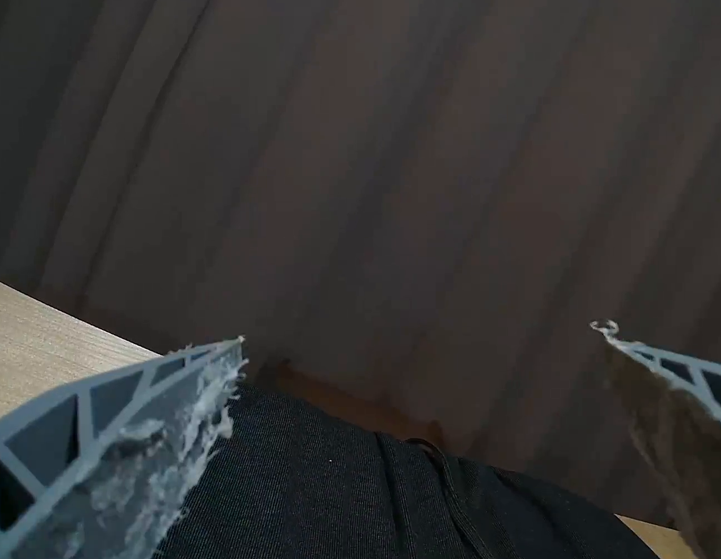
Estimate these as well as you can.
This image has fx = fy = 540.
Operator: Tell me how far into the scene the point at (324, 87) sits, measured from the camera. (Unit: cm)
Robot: approximately 100 centimetres
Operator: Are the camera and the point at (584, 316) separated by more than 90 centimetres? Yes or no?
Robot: yes
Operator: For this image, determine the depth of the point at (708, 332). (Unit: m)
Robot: approximately 1.13 metres
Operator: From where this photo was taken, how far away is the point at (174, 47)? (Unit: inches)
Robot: approximately 37 inches
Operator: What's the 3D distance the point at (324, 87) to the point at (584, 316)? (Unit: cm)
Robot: approximately 73 centimetres
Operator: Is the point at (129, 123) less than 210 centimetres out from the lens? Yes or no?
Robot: yes
